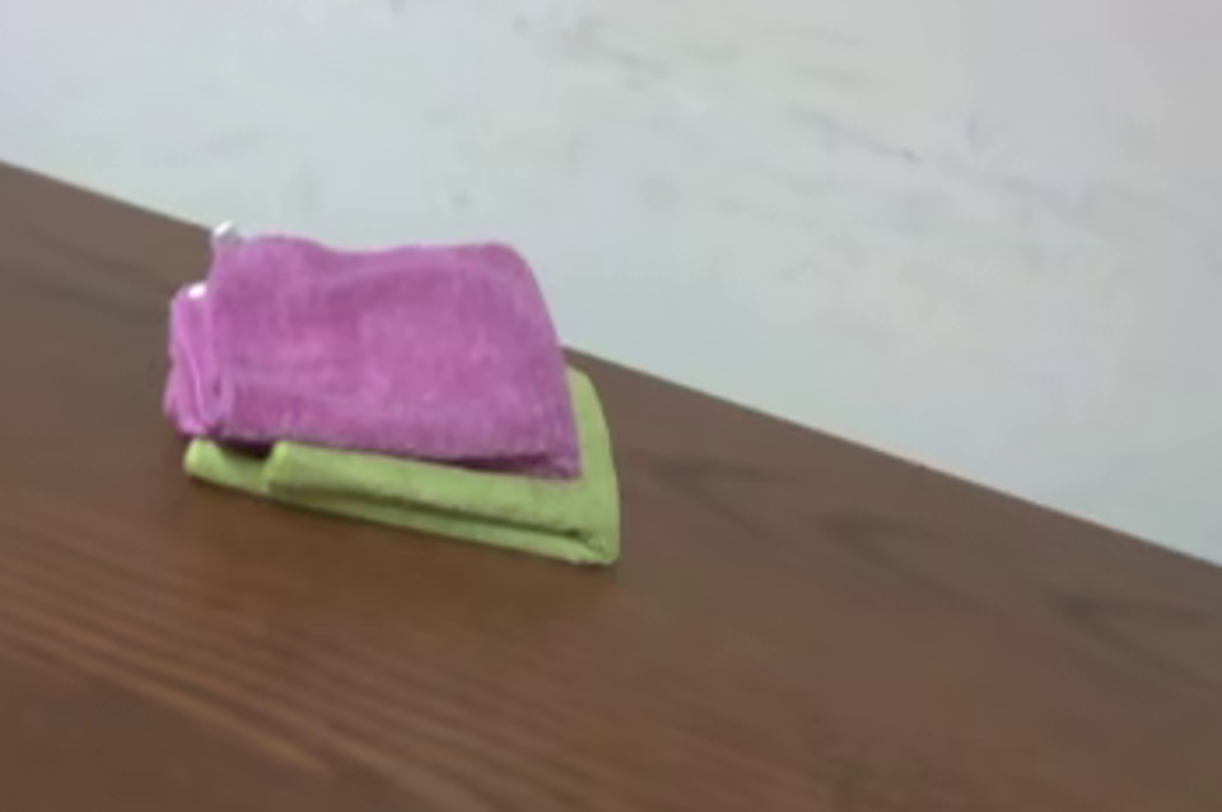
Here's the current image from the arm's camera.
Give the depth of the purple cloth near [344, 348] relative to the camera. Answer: 17.3 in.
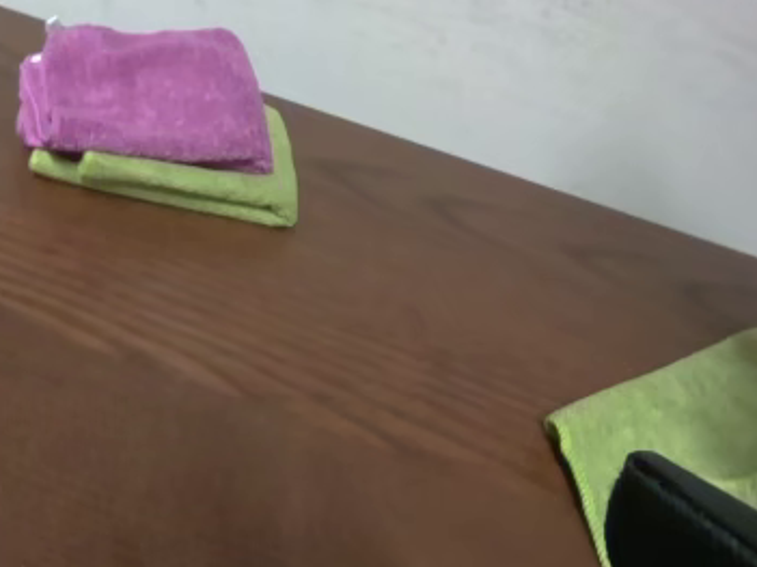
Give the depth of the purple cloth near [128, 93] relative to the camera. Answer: 17.3 in.
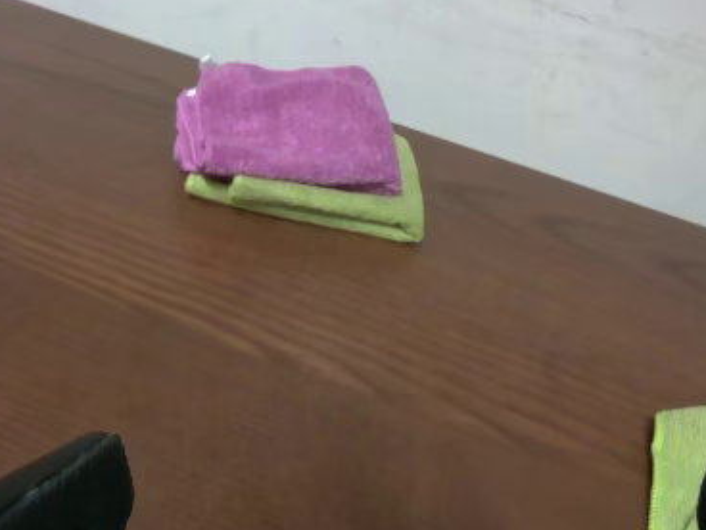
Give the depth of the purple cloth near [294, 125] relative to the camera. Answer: 17.5 in.
